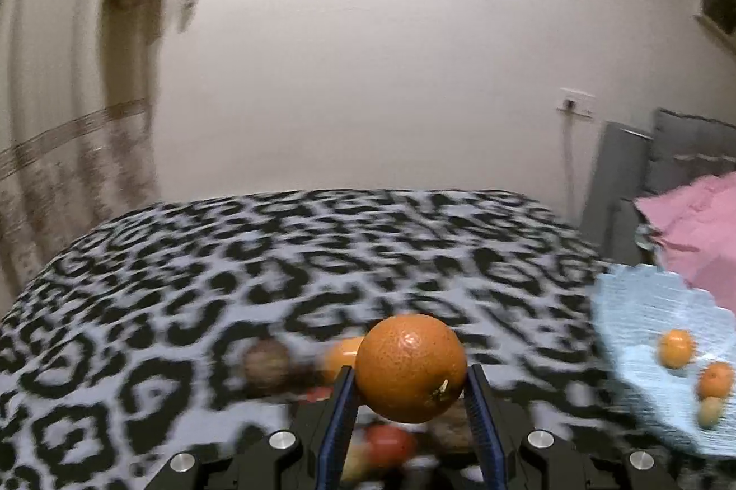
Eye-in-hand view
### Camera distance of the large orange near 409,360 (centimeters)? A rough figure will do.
About 11 centimeters.

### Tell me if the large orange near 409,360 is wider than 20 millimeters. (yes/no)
Yes.

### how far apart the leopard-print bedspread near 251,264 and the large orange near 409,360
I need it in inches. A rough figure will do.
About 10 inches.

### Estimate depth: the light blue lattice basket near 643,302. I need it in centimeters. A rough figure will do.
About 29 centimeters.

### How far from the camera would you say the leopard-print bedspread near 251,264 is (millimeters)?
About 313 millimeters.

